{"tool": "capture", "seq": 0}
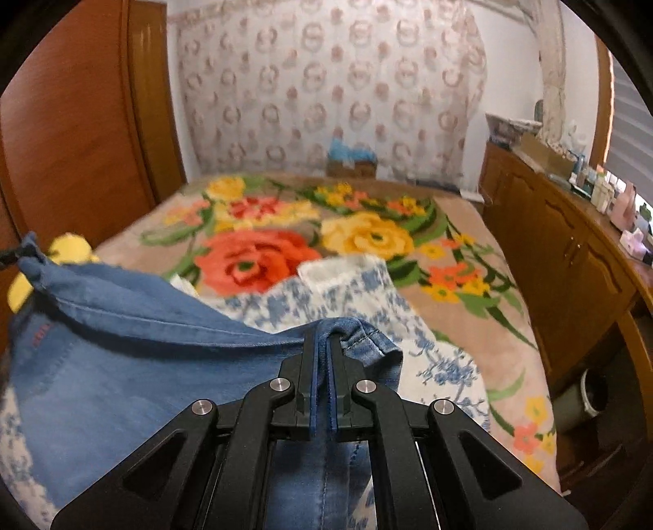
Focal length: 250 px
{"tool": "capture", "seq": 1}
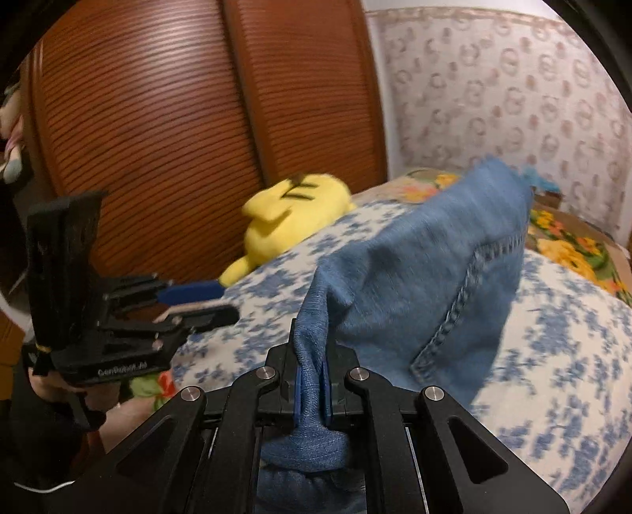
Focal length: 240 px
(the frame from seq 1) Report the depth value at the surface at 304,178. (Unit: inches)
30.7
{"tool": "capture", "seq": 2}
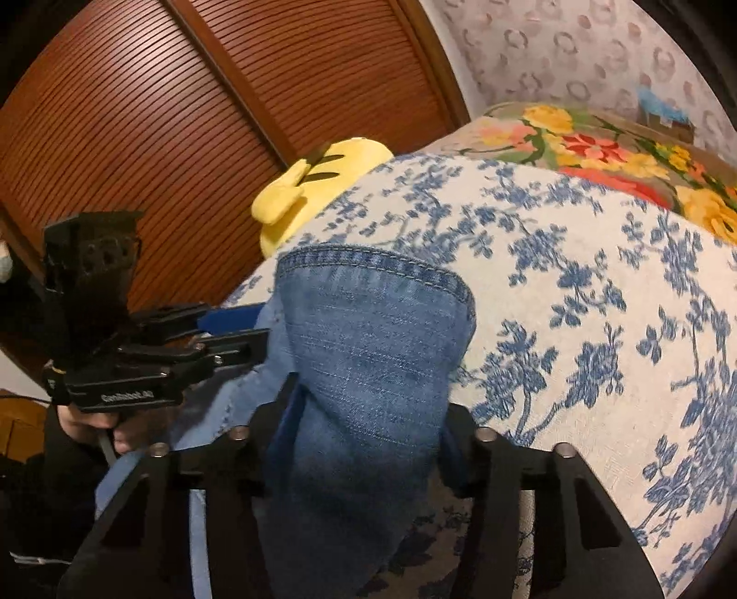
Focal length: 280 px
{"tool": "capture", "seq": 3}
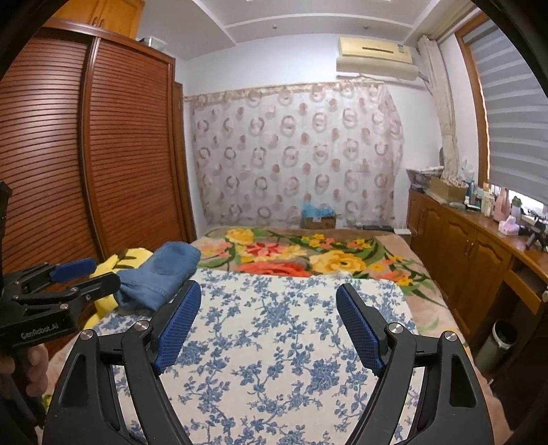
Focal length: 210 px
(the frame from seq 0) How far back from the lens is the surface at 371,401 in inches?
2.8
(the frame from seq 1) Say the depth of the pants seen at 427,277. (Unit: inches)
4.2
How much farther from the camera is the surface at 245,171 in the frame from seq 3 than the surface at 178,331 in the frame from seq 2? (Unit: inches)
78.1
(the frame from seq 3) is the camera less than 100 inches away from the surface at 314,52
Yes.
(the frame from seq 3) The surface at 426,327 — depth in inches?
21.4
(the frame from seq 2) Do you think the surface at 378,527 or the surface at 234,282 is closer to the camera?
surface at 378,527
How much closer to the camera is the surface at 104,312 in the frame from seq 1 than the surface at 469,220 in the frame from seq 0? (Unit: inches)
30.5
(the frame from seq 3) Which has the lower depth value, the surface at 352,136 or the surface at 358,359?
surface at 358,359
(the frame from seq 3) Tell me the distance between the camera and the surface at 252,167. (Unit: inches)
84.0
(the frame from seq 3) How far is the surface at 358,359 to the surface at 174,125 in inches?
60.5
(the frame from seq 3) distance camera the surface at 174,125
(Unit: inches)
48.1
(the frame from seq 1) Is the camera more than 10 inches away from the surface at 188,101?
Yes.
